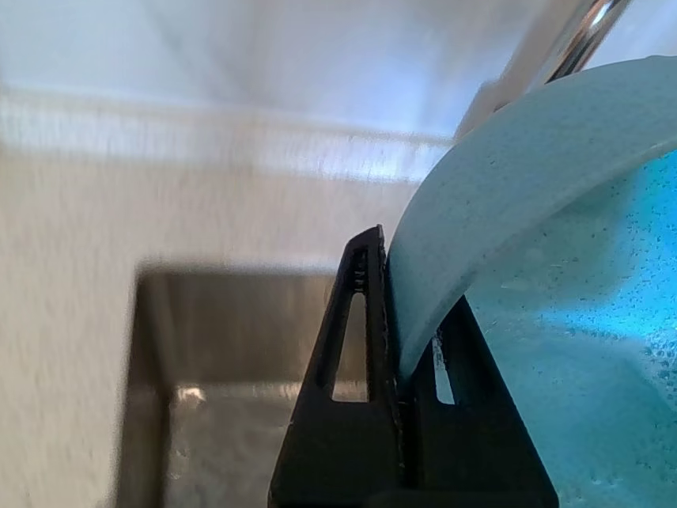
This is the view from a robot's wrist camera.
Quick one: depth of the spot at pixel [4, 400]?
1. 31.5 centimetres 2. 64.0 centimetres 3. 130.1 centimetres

1. 31.5 centimetres

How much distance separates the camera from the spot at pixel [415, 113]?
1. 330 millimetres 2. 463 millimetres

2. 463 millimetres

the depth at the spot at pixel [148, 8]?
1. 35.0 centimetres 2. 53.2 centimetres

1. 35.0 centimetres

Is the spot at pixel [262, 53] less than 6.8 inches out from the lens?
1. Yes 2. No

2. No

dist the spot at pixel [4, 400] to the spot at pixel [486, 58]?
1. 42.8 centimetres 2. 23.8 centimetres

1. 42.8 centimetres

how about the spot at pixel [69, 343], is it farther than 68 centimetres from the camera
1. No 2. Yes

1. No

